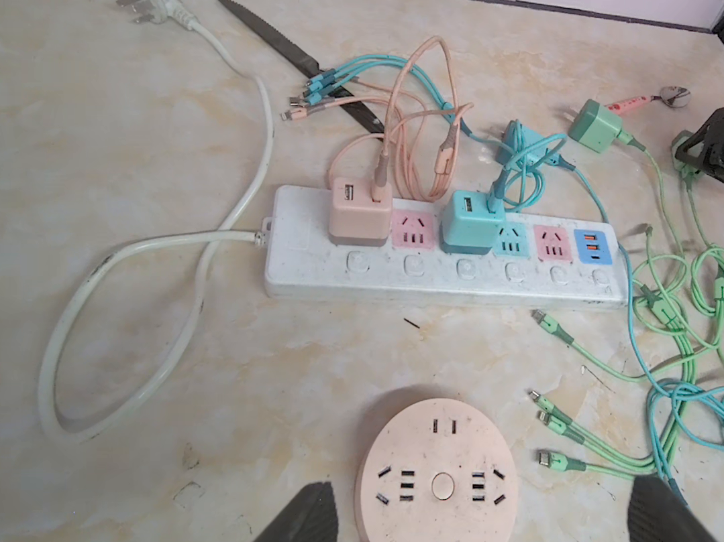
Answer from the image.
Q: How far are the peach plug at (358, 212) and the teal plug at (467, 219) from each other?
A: approx. 7.6cm
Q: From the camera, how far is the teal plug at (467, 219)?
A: approx. 31.5cm
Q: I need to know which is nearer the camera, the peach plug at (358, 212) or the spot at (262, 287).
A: the peach plug at (358, 212)
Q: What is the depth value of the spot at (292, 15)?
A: approx. 49.4cm
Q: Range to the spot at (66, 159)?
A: approx. 38.6cm
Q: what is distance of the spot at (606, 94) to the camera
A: approx. 52.5cm
